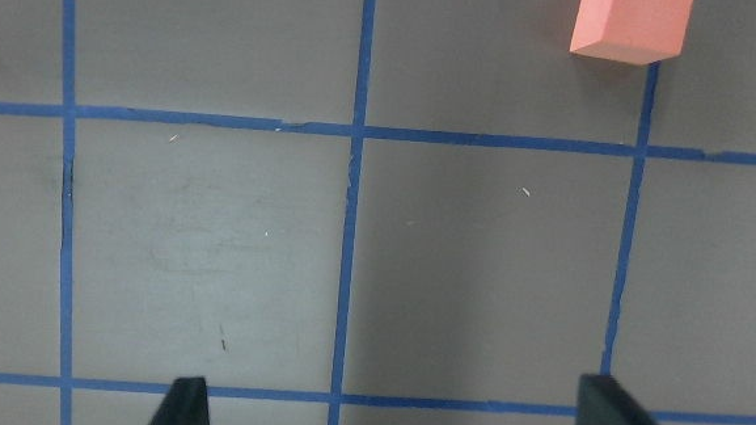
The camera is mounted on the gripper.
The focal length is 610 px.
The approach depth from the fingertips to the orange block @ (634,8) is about 322 millimetres.
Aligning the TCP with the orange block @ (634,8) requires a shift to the right.
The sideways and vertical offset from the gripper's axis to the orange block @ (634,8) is 188 millimetres to the right and 141 millimetres up.
